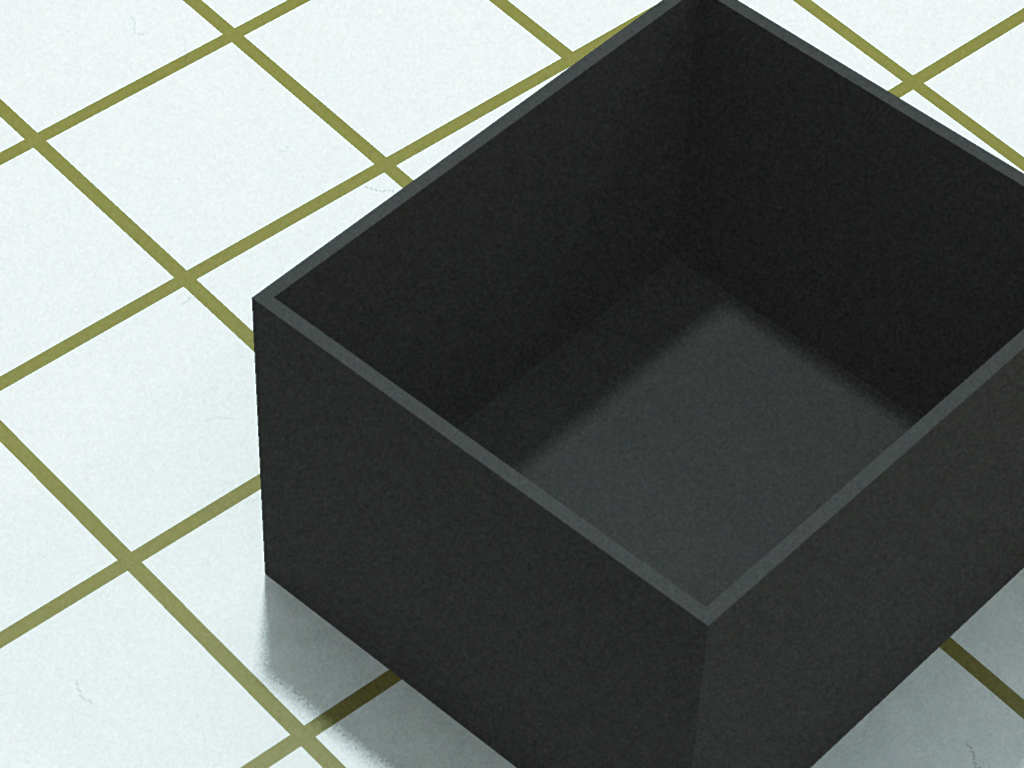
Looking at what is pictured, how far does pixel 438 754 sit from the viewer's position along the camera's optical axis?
61.5 cm

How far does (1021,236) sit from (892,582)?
2.86 inches

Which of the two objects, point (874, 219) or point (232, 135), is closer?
point (874, 219)

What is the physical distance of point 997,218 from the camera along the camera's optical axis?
61.9 centimetres

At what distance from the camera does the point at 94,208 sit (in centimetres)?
70.9

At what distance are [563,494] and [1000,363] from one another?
0.361ft

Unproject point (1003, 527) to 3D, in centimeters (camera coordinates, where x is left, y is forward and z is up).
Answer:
(-9.4, 62.5, -2.7)

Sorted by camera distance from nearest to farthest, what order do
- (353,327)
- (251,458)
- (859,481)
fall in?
(859,481) < (353,327) < (251,458)

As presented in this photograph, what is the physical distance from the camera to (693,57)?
657 mm

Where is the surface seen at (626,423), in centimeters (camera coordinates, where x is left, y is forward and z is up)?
(-2.3, 66.7, -0.8)

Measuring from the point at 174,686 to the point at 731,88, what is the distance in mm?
161

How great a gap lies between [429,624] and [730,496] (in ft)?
0.261

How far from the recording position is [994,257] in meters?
0.626

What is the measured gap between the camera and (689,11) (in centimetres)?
64.6

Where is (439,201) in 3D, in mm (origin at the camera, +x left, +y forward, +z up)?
(13, 611, 34)

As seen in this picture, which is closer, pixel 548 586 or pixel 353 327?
pixel 548 586

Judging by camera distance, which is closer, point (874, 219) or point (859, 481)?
point (859, 481)

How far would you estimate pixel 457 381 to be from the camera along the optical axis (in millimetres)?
655

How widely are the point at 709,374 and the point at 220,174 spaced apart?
0.120 m

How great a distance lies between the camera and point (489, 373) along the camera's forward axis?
663 millimetres

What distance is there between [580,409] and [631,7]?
5.03 inches

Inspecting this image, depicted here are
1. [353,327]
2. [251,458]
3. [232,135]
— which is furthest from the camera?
[232,135]

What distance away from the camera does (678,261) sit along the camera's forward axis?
698 millimetres
